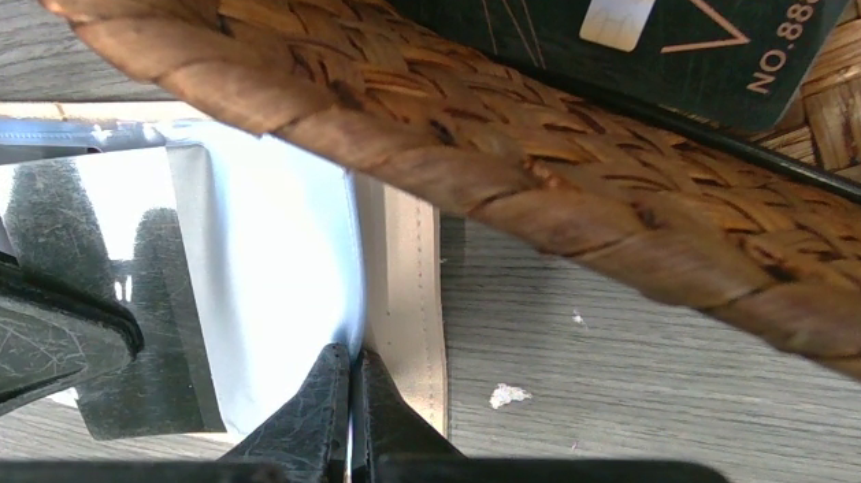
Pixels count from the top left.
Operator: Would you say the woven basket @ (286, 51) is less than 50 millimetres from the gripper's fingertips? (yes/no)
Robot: no
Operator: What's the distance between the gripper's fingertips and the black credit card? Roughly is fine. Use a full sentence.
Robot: The black credit card is located 99 millimetres from the end effector's fingertips.
